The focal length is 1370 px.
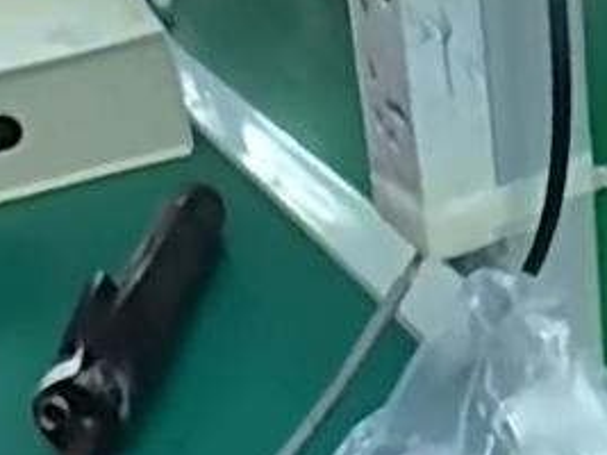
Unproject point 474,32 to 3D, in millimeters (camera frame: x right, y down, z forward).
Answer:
(60, -69, 477)

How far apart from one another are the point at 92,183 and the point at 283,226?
13.4 centimetres

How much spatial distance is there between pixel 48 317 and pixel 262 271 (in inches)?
5.97

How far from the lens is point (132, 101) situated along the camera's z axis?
0.862 meters

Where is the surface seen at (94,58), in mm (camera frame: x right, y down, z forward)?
(-125, -102, 839)

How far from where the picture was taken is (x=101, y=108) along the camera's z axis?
33.93 inches

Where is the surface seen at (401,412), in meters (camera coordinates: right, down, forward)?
(0.035, 0.066, 0.489)

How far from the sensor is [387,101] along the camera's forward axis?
502 mm

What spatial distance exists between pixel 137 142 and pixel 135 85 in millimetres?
42

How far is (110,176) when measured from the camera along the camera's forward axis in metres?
0.875

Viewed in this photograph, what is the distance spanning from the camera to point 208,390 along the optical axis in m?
0.836

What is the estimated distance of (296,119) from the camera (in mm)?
1309

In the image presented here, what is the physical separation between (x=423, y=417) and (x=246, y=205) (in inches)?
14.62

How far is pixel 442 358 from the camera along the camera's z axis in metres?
0.490

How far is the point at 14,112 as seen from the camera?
85.4 centimetres

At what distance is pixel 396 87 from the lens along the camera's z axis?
1.627 feet
